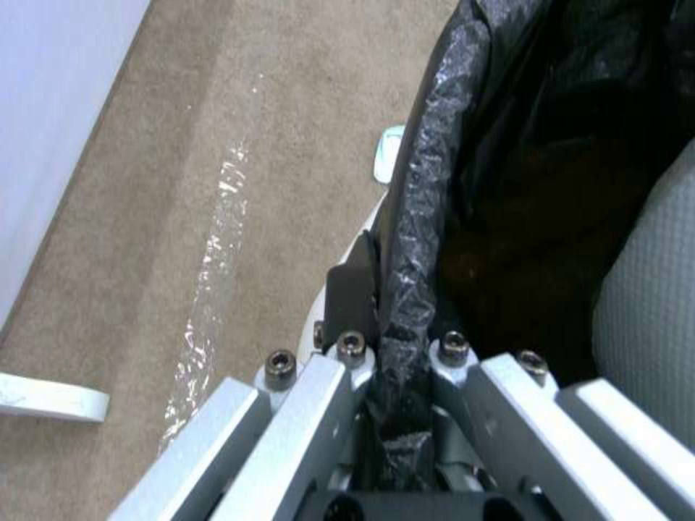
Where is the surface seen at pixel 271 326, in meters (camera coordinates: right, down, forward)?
(-0.108, 0.071, 0.506)

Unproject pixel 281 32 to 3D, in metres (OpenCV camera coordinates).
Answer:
(-0.131, -0.348, 0.717)

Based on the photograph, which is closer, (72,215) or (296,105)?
(72,215)

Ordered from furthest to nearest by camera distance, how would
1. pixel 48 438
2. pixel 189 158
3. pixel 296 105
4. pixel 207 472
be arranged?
pixel 296 105 > pixel 189 158 > pixel 48 438 > pixel 207 472

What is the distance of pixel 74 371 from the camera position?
43.8cm

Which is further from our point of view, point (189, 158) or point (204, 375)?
point (189, 158)

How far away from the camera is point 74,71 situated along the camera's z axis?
49.0cm

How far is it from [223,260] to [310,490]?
1.605 ft

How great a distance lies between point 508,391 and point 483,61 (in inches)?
3.44

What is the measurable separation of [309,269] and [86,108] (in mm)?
376

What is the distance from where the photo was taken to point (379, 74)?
0.726m

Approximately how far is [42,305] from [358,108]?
0.545 metres

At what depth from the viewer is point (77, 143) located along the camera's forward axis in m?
0.512

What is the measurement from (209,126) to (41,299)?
1.001 ft

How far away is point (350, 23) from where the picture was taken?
2.505 ft

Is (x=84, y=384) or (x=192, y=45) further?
(x=192, y=45)

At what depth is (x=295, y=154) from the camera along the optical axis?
2.033 ft

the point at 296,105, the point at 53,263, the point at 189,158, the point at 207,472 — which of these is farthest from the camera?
the point at 296,105

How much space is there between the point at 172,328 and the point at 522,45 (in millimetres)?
477

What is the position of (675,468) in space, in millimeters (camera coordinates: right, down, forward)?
(59, 28, 63)

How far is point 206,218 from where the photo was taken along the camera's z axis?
1.791ft

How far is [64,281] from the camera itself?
0.473m

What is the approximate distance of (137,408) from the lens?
1.433 feet
